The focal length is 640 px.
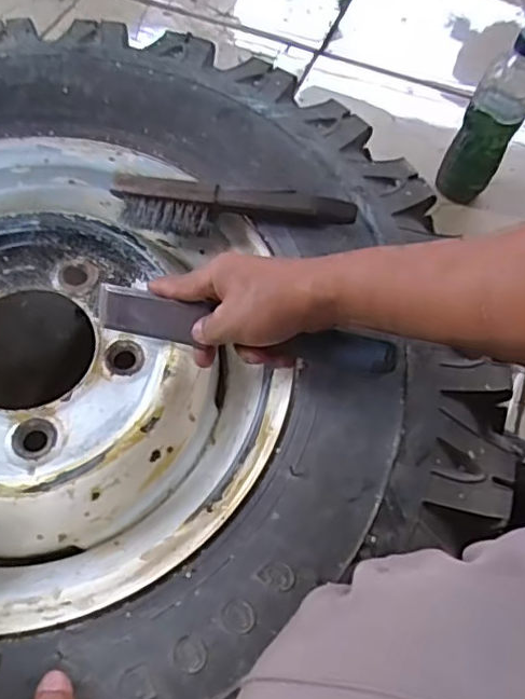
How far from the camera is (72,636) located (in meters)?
0.395

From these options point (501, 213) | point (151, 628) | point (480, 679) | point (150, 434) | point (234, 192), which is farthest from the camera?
point (501, 213)

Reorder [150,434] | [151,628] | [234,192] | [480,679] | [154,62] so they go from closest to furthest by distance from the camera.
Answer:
[480,679]
[151,628]
[150,434]
[234,192]
[154,62]

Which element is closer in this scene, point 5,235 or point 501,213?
point 5,235

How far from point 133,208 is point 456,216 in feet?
1.513

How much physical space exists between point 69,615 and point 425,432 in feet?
0.892

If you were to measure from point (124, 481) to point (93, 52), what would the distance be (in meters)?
0.436

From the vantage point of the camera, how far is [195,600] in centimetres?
40.5

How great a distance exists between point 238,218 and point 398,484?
0.901 feet

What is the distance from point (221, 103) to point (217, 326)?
0.909ft

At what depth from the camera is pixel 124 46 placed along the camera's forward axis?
2.106ft

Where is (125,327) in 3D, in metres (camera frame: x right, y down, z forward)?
(-0.114, -0.019, 0.523)

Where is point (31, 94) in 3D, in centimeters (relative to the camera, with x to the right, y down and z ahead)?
(-22.6, -24.9, 60.2)

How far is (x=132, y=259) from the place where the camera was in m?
0.561

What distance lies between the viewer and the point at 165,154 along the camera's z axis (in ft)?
1.976

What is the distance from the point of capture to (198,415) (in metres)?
0.520

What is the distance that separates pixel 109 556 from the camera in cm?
47.1

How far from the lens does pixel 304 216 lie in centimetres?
54.5

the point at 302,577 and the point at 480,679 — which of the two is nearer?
the point at 480,679

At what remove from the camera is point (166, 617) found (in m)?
0.399

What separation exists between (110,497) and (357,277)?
24.4 centimetres

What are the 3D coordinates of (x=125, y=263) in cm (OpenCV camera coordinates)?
(-12.4, -7.7, 56.5)
